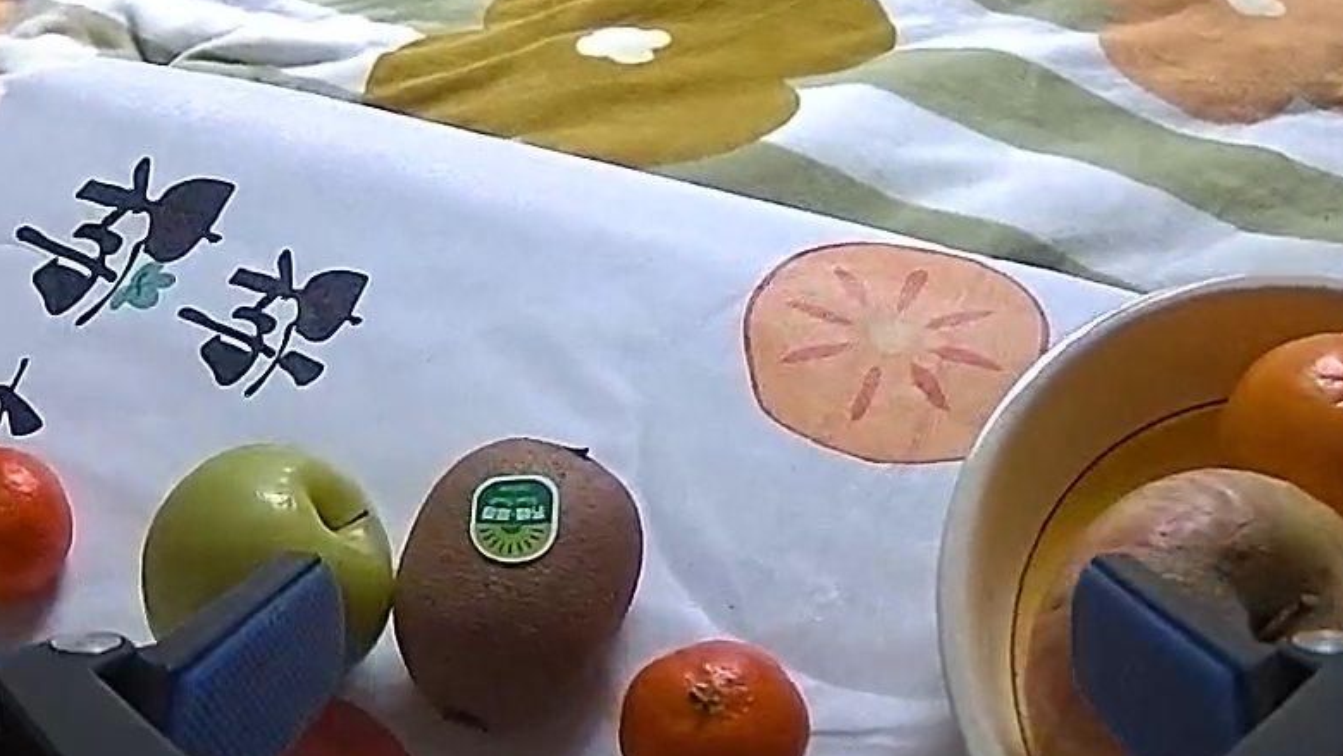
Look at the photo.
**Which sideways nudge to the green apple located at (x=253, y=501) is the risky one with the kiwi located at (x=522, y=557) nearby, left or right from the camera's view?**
right

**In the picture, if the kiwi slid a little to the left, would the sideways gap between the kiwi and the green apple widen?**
no

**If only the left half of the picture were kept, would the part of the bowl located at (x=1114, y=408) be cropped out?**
yes

